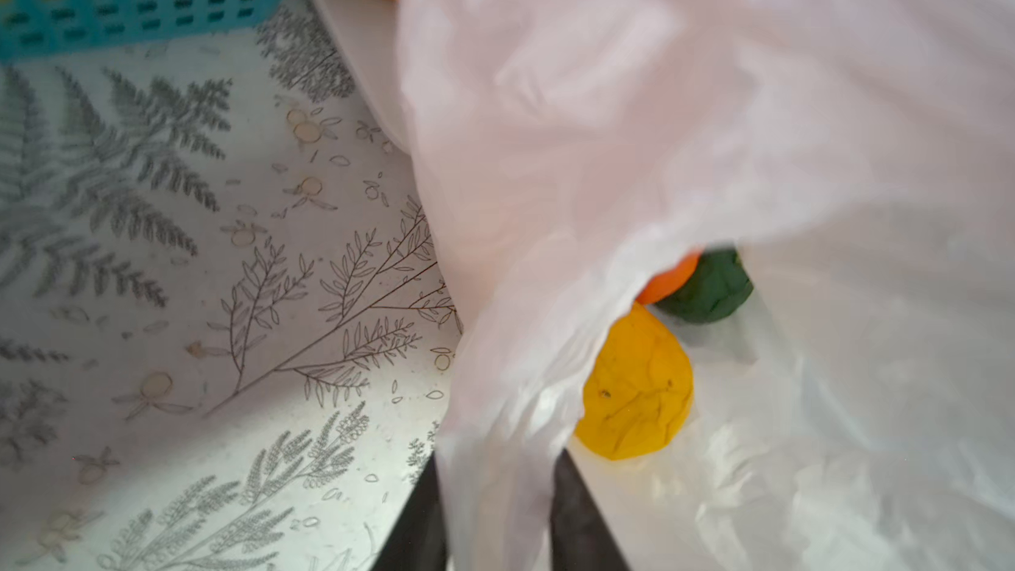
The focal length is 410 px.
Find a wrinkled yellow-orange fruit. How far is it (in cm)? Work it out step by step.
Pixel: (638, 390)
Edge pixels: (610, 458), (668, 330)
Span in the image = √((668 - 610)² + (458 - 330)²) = 141 px
True span ≈ 6.4 cm
Distance = focal length × true span / span in the image = 410 × 6.4 / 141 = 18.6 cm
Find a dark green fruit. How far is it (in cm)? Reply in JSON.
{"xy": [719, 286], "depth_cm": 22.5}
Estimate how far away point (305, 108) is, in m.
0.189
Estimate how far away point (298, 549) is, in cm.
15.4
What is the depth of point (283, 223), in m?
0.174
